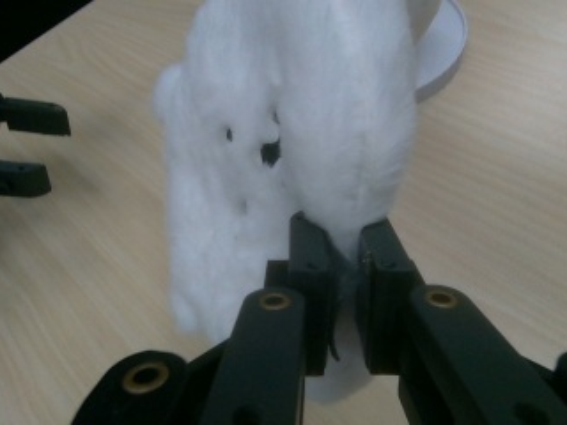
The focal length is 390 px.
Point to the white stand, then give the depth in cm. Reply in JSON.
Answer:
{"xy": [447, 41], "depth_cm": 29.8}

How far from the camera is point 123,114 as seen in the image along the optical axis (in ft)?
1.16

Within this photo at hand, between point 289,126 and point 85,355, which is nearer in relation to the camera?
point 289,126

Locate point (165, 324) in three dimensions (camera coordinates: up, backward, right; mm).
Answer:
(-70, -242, -73)

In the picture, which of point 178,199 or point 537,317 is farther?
point 537,317

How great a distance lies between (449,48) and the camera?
295mm

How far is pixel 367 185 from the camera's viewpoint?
8.4cm

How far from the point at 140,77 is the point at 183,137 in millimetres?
260

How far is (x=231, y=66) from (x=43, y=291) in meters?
0.24

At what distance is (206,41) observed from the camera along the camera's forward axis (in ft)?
0.42

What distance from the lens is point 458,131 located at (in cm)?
26.9

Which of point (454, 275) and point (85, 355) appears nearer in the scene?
point (454, 275)

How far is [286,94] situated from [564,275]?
20.4cm

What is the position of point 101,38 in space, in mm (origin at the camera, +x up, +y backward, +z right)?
(191, -427, -198)

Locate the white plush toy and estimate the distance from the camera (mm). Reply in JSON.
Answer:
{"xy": [298, 151], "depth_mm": 85}

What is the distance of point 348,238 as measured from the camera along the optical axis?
90 mm

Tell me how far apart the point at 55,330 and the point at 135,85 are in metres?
0.23

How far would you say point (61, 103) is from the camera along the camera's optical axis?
0.38 meters

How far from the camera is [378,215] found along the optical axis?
0.296 feet
